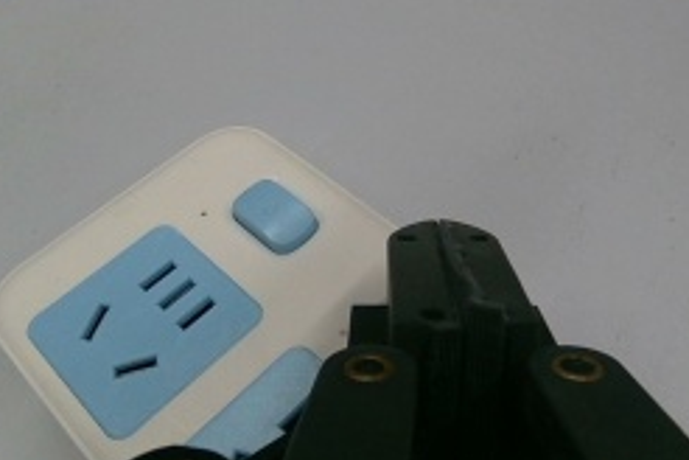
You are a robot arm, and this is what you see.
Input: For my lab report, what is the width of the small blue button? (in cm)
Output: I'd put it at 1.2 centimeters.
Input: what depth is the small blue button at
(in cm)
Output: Around 12.4 centimeters.
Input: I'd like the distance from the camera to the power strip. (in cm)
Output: 11.6 centimeters.
